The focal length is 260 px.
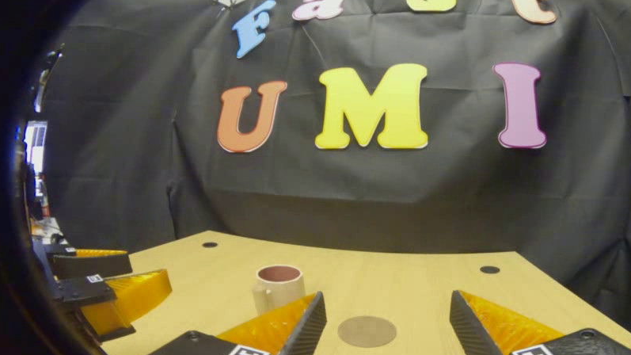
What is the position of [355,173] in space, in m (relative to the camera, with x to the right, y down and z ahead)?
(0.119, -0.015, 0.760)

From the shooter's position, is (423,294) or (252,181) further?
(252,181)

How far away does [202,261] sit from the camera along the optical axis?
642 mm

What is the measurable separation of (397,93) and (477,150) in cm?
31.5

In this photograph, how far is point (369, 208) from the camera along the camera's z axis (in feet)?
2.423

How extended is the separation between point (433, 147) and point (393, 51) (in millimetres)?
415

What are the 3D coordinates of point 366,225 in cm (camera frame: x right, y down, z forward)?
(15.2, 16.5, 74.7)

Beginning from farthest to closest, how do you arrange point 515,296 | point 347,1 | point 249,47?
1. point 249,47
2. point 347,1
3. point 515,296

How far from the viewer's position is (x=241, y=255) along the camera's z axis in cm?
71.2

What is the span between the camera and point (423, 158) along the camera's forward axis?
67.8cm

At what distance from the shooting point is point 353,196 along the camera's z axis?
2.486ft

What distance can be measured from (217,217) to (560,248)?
1.244m

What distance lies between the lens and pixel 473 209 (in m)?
0.623

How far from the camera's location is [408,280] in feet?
1.672

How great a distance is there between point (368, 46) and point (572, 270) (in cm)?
115.1

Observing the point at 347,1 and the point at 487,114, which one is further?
the point at 347,1

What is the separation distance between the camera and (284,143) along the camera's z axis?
33.96 inches

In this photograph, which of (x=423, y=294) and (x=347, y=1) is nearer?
(x=423, y=294)

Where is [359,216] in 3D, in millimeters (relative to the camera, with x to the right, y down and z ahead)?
(129, 135, 754)

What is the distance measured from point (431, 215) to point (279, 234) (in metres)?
0.505

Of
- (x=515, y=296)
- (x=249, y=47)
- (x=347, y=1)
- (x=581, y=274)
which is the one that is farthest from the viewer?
(x=249, y=47)

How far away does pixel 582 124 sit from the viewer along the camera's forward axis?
1.419 ft

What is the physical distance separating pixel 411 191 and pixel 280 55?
2.557ft
